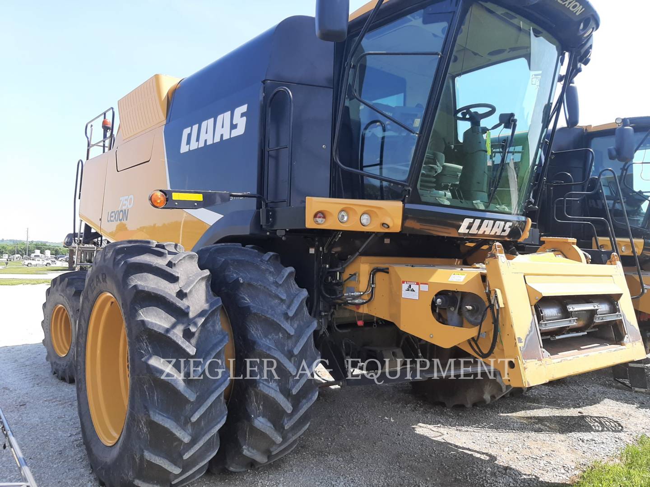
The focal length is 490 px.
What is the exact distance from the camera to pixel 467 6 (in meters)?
2.97

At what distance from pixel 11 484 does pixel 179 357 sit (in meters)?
0.89

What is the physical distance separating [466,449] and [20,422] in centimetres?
324

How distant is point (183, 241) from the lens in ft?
13.9

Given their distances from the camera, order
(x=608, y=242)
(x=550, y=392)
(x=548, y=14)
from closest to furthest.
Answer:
(x=548, y=14) → (x=550, y=392) → (x=608, y=242)

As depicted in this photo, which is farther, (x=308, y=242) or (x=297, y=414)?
(x=308, y=242)

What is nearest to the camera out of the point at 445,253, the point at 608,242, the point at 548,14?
the point at 548,14

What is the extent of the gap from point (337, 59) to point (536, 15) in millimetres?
1383

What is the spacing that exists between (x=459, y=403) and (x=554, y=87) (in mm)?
2660

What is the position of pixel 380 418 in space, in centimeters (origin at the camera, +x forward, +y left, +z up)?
(388, -44, -138)

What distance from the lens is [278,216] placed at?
3258mm

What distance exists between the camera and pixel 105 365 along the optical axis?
3074mm

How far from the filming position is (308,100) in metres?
3.34

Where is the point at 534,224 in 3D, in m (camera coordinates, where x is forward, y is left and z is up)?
(5.35, -2.29, 0.20)

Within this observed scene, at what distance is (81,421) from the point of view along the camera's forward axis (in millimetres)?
2990

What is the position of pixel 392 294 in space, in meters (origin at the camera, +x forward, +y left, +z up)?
(3.11, -0.43, -0.32)

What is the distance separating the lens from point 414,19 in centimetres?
306

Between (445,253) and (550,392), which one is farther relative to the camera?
(550,392)

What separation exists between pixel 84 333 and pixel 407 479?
216 centimetres

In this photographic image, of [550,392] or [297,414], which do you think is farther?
[550,392]

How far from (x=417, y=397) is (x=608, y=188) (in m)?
5.04

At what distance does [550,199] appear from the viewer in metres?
7.61

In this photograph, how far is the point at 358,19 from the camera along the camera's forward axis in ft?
10.7
